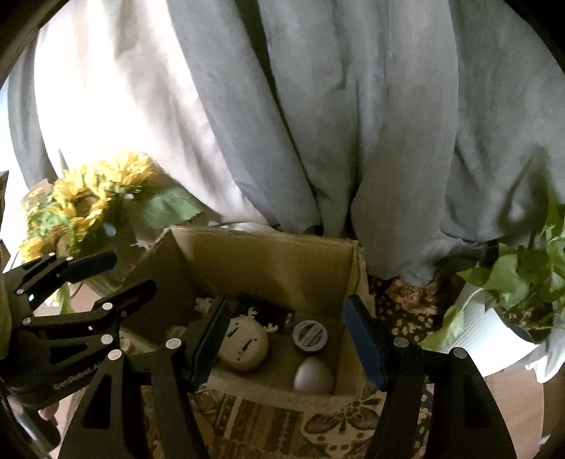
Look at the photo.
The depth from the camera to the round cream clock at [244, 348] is 9.2 inches.
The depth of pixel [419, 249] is 9.6 inches.
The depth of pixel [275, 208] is 11.2 inches.
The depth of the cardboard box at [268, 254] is 9.4 inches.
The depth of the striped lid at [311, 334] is 10.0 inches.
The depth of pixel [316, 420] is 7.5 inches.
